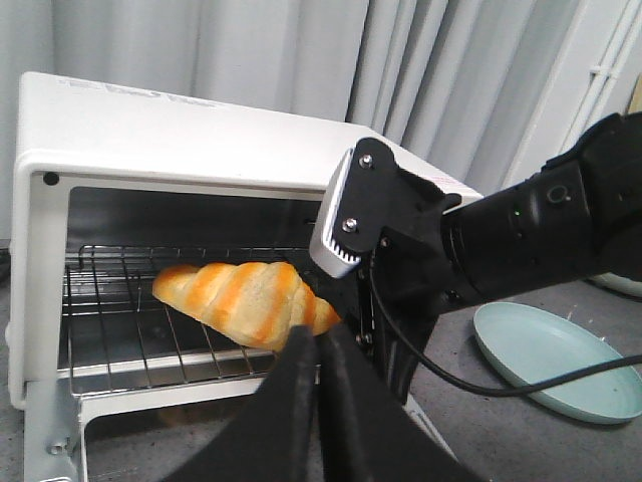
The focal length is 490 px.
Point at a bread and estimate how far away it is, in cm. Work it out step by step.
Pixel: (251, 301)
Edges: (170, 306), (330, 306)
Apparent size = 330 − 170 = 160 px
Physical size ≈ 12.4 cm
Depth = focal length × physical size ÷ apparent size = 490 × 12.4 ÷ 160 = 38.0 cm
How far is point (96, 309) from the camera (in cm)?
44.4
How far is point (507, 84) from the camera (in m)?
0.912
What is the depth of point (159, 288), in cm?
38.1
